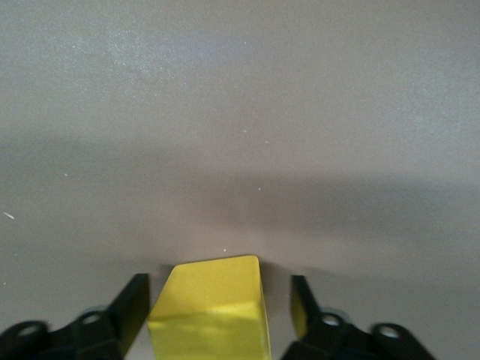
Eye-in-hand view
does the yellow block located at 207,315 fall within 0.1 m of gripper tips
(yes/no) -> yes
